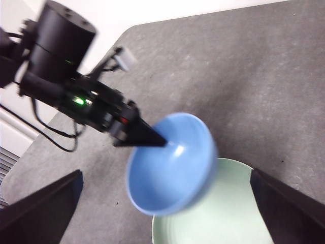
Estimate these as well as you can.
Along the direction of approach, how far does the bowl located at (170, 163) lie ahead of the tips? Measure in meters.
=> 0.203 m
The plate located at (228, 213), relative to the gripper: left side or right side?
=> right
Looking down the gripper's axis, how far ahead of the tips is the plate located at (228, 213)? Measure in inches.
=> 6.8 in
